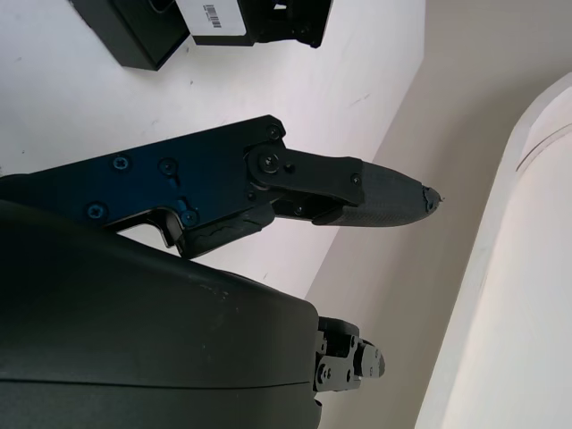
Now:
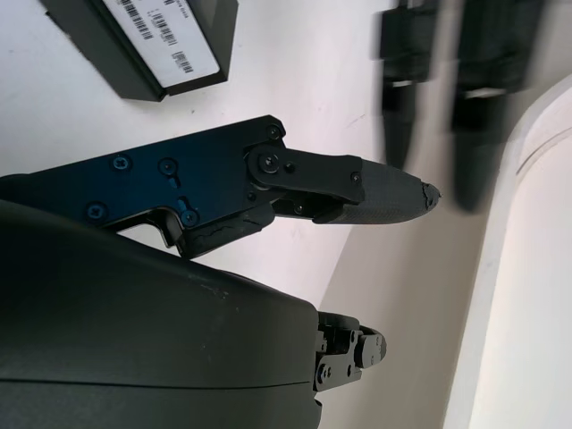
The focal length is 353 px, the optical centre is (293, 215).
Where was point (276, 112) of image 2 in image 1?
[276, 89]
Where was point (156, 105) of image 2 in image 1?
[155, 73]
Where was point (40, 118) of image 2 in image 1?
[43, 80]
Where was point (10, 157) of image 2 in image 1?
[14, 116]
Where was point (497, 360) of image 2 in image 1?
[478, 347]
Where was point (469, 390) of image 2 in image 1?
[447, 371]
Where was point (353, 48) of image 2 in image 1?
[360, 30]
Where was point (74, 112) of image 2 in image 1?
[76, 76]
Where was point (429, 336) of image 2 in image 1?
[415, 320]
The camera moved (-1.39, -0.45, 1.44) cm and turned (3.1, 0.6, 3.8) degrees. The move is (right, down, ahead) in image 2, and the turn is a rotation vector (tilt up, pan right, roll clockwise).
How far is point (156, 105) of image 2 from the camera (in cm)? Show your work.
In image 1: (155, 73)
Lens distortion: small
Without the rotation = (155, 73) rotated by (-3.1, -0.6, -3.8) degrees = (145, 104)
Parallax in x = 145 - 156 = -11 px
Pixels from centre = 145 - 293 = -148 px
Depth = (focal length * move right - pixels from centre * move ahead) / parallax = (353 * (-1.39) - (-148) * 1.44) / (-11) = (-490.67 - (-213.12)) / (-11) = -277.55 / (-11) = 25.2 cm
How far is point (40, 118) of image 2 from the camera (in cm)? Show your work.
In image 1: (43, 80)
Lens distortion: small
Without the rotation = (43, 80) rotated by (-3.1, -0.6, -3.8) degrees = (34, 117)
Parallax in x = 34 - 40 = -6 px, too small to triangulate
Depth ~ 19.2 cm
